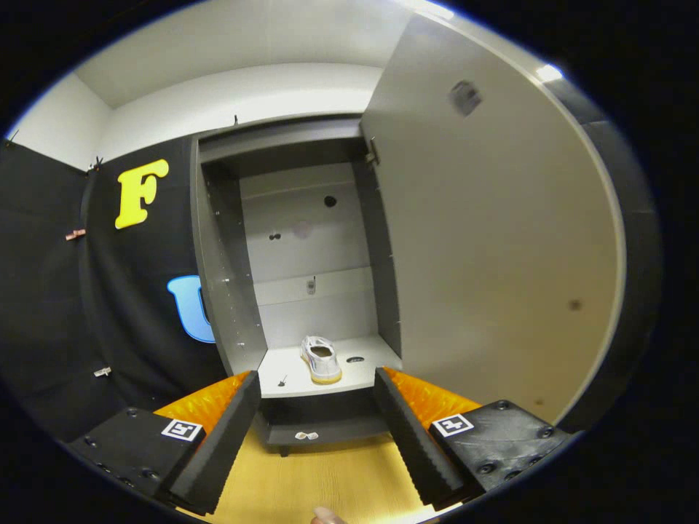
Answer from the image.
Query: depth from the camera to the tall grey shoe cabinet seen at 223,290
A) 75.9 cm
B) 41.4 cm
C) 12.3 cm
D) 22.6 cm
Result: B
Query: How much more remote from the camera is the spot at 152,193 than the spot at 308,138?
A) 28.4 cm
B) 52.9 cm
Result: A
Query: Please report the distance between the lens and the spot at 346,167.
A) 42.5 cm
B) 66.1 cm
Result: B
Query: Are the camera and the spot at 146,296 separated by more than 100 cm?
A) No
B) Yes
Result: A
